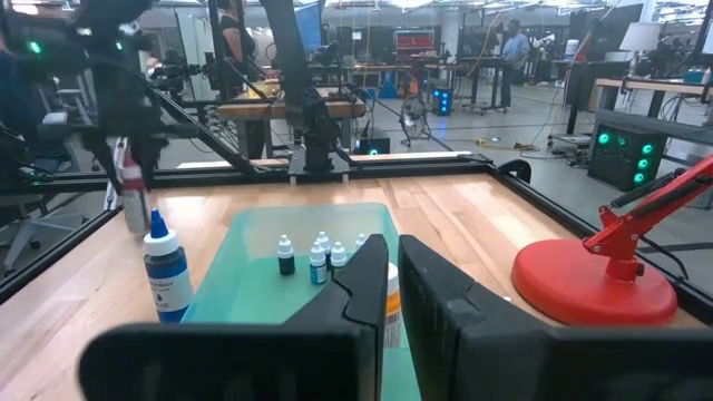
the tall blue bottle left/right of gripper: Left.
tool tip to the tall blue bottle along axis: 15.0 centimetres.
